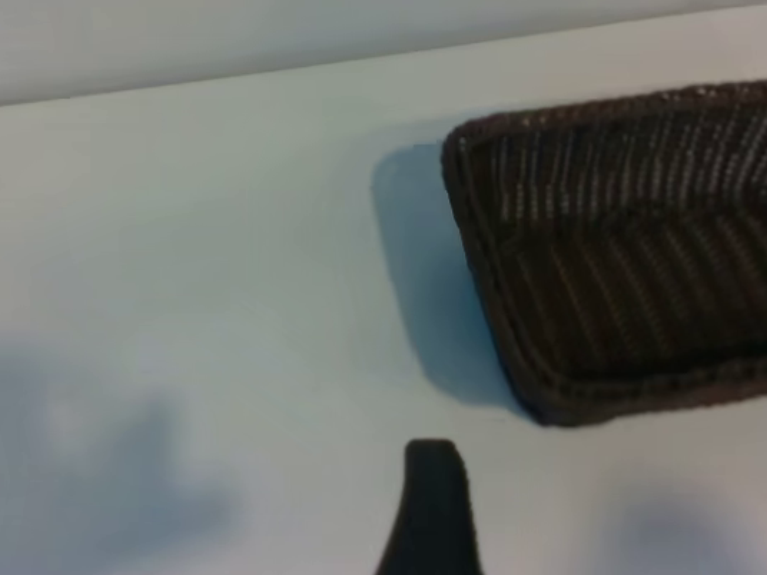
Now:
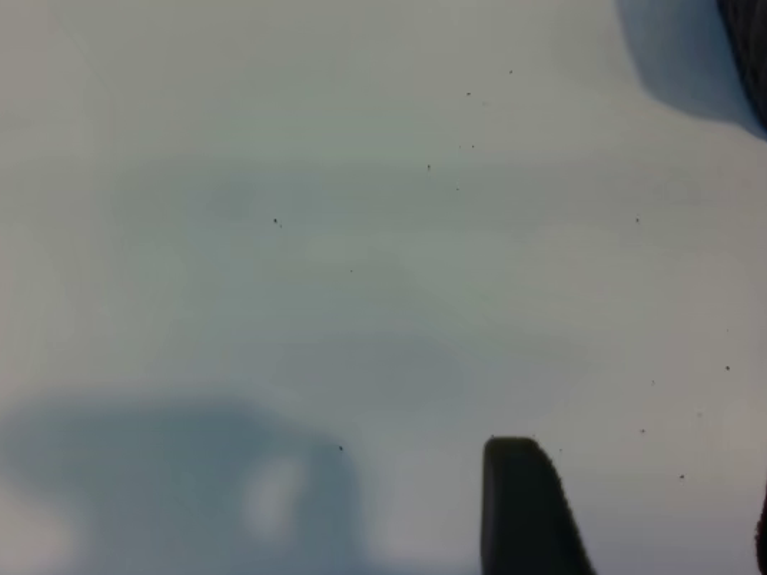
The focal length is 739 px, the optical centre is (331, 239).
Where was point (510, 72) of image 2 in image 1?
[325, 346]
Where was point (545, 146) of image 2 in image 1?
[360, 416]
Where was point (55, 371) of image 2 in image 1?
out of view
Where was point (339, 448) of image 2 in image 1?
out of view
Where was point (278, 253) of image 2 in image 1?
[156, 566]
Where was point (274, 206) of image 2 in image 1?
[146, 519]
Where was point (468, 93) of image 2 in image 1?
[294, 374]
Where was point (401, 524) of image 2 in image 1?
out of view
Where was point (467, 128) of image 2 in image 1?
[297, 409]
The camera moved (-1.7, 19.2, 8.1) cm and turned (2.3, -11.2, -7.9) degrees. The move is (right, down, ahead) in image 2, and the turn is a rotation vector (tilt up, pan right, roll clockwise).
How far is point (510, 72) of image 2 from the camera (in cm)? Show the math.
Match in image 1: (325, 346)
Lens distortion: small
Without the rotation = (325, 346) rotated by (-2.3, 11.2, 7.9) degrees = (454, 387)
Parallax in y = 387 - 72 = 315 px
Pixels from centre = 387 - 239 = 148 px
Depth = (focal length * move down - pixels from centre * move ahead) / parallax = (739 * 19.2 - 148 * 8.1) / 315 = (14188.8 - 1198.8) / 315 = 12990 / 315 = 41.2 cm
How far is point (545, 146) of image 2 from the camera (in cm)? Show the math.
Match in image 1: (360, 416)
Lens distortion: small
Without the rotation = (360, 416) rotated by (-2.3, 11.2, 7.9) degrees = (480, 465)
Parallax in y = 465 - 146 = 319 px
Pixels from centre = 465 - 239 = 226 px
Depth = (focal length * move down - pixels from centre * move ahead) / parallax = (739 * 19.2 - 226 * 8.1) / 319 = (14188.8 - 1830.6) / 319 = 12358.2 / 319 = 38.7 cm
